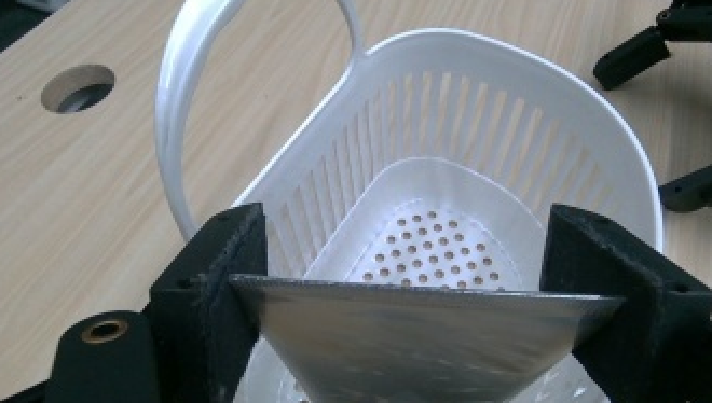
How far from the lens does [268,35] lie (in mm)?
348

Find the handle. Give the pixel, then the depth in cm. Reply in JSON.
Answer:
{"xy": [182, 63], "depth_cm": 10.0}

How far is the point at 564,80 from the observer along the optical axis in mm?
163

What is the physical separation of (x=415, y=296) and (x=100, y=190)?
262 millimetres

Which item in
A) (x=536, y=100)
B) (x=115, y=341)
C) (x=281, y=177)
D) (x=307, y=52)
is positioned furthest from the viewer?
(x=307, y=52)

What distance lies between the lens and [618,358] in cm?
7.2

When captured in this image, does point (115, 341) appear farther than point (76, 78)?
No

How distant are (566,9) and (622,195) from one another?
25.6 centimetres

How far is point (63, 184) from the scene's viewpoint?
277 millimetres

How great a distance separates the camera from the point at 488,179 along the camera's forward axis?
0.731 feet

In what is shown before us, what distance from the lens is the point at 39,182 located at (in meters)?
0.28

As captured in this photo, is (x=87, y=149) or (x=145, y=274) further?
(x=87, y=149)

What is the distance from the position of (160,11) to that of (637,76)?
355 millimetres

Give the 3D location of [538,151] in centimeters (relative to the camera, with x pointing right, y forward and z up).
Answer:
(7.4, 18.9, 2.0)

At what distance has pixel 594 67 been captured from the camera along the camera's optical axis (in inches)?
11.44

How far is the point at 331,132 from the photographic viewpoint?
0.17 meters

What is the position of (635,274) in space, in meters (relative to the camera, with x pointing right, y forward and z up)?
(0.043, 0.070, -0.011)

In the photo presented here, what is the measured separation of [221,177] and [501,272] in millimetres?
164
